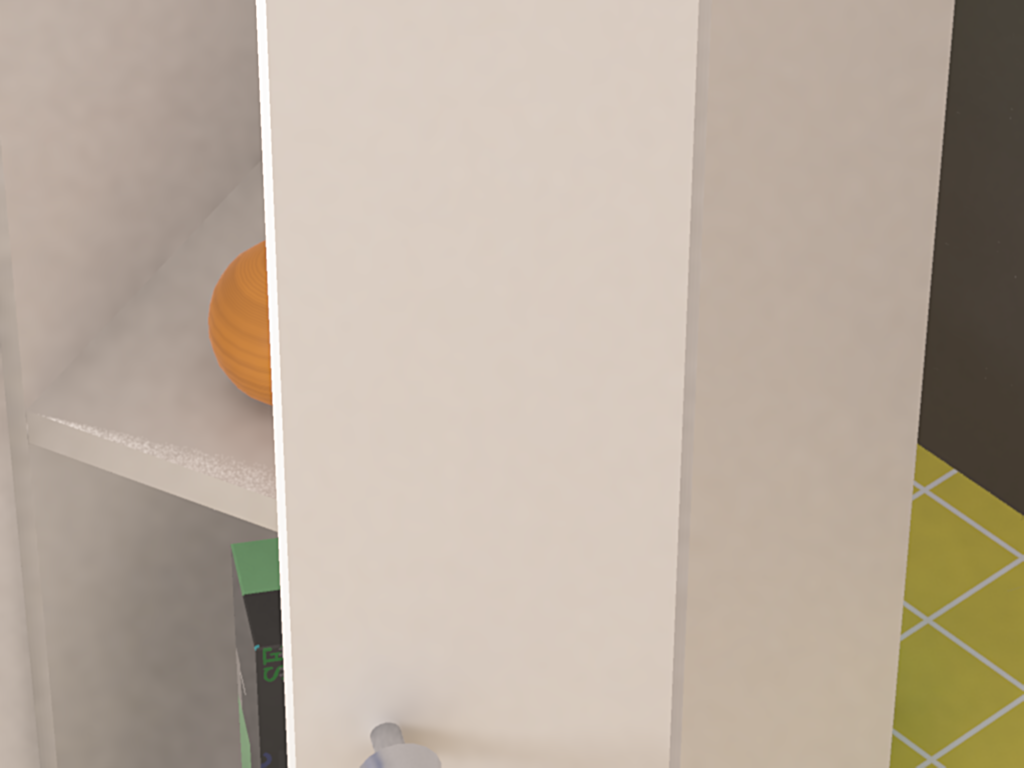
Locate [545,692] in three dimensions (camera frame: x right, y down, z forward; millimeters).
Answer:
(11, 97, 1358)

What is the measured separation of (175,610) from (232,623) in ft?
0.184

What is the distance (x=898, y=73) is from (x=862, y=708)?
29.8 centimetres

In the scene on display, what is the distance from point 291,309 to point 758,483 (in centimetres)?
21.8

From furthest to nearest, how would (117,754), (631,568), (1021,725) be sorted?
(1021,725), (117,754), (631,568)

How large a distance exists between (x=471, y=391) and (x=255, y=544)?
0.965ft

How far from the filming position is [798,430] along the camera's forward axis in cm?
141.3

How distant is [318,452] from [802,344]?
0.193m

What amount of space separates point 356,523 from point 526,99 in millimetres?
158

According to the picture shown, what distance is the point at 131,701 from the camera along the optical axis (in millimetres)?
1612

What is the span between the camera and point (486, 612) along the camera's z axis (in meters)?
1.330

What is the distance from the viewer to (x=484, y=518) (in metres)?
1.305

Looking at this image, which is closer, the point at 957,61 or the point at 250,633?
the point at 250,633

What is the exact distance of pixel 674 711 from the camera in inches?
54.90

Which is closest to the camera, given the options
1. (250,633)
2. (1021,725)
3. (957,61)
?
(250,633)

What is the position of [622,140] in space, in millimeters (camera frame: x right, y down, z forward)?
(31, -69, 1225)

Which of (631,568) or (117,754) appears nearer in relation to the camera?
(631,568)

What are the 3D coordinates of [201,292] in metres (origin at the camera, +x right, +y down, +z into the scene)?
(-0.109, -0.032, 1.511)

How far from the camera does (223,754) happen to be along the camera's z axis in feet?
5.601

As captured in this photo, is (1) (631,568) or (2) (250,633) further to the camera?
(2) (250,633)

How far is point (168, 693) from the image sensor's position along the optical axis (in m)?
1.641

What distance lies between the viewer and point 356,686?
4.387ft

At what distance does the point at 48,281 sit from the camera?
144.8 centimetres
